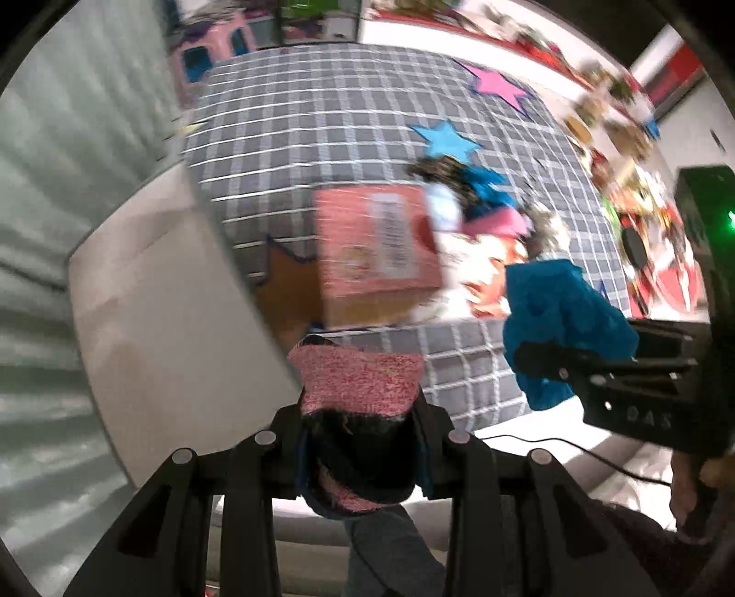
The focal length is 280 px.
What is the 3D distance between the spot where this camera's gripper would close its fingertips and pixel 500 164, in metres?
0.521

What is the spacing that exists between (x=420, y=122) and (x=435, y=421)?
1.780 ft

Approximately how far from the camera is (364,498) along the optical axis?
0.078 m

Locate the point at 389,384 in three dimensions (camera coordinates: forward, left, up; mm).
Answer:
(97, -10, -26)

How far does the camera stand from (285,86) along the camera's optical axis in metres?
0.398

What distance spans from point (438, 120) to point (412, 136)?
3.33 inches

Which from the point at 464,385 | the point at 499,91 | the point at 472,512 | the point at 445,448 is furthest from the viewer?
the point at 499,91

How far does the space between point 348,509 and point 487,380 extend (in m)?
0.313

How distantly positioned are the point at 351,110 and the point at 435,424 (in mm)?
549

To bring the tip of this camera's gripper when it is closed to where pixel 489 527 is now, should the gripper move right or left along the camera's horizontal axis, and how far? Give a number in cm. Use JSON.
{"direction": "right", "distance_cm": 2.9}

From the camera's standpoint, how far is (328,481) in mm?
81

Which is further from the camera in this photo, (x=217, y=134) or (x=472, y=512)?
(x=217, y=134)

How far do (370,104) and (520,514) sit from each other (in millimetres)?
601

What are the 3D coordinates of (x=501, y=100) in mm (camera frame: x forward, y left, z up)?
(487, -350, 525)

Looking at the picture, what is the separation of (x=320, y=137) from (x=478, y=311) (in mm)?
389

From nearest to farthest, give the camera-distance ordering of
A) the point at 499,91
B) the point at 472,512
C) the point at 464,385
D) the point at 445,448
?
1. the point at 472,512
2. the point at 445,448
3. the point at 464,385
4. the point at 499,91

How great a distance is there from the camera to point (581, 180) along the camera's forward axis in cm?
45.0

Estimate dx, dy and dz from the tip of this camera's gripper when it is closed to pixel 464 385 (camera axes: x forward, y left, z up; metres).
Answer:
(0.210, -0.135, -0.061)

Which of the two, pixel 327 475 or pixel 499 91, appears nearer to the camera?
pixel 327 475

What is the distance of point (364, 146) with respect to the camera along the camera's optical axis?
42.6cm

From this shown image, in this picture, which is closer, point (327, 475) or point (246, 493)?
point (246, 493)

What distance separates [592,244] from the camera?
16.49 inches

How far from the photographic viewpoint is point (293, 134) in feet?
1.369

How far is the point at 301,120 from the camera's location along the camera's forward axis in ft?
1.368

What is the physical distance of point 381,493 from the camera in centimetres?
7.9

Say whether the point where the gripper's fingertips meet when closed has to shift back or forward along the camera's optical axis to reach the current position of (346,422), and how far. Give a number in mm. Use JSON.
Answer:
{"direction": "back", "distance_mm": 43}

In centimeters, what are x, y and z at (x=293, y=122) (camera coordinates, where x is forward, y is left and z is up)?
(41.4, 12.1, 34.2)
